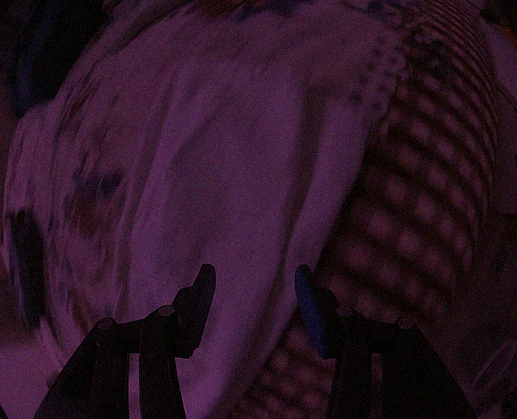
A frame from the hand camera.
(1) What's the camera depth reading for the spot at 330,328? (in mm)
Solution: 68 millimeters.
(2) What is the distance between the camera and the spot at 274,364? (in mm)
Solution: 143 millimeters.
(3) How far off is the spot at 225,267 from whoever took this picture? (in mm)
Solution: 145 millimeters.
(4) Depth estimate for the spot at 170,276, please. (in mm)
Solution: 156 millimeters.
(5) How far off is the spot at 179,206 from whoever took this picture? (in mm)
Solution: 155 millimeters.
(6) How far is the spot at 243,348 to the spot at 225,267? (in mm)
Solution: 66 millimeters.
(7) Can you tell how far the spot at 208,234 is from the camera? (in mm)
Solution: 151 millimeters.
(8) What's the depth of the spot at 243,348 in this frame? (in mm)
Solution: 138 millimeters.
